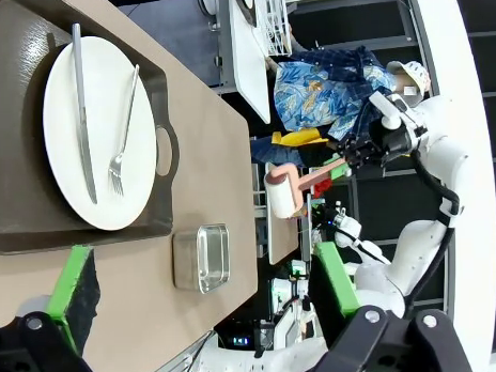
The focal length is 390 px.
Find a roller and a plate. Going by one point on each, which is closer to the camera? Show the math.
Roller: pixel (283, 185), depth: about 70.6 cm
Plate: pixel (108, 70), depth: about 52.5 cm
Compare the depths: 52.5 < 70.6
Closer to the camera: plate
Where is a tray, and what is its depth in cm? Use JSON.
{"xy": [25, 215], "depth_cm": 37.4}
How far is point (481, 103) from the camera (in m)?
3.63
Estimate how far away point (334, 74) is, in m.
1.97
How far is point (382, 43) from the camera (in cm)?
459.7
